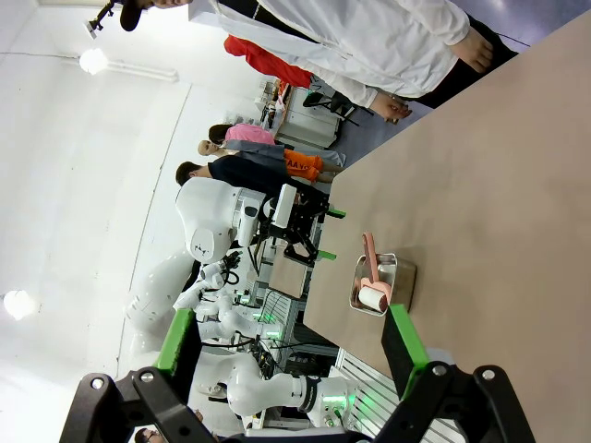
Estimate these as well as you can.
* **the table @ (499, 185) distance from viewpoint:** 46.3 centimeters
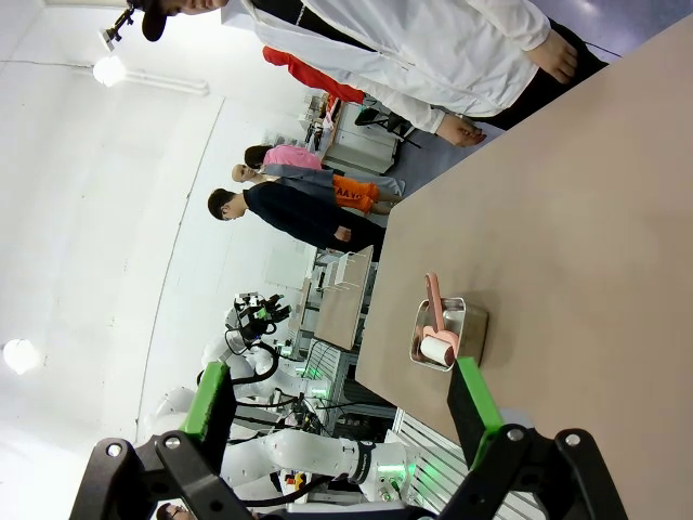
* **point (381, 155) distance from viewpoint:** 411.8 centimeters
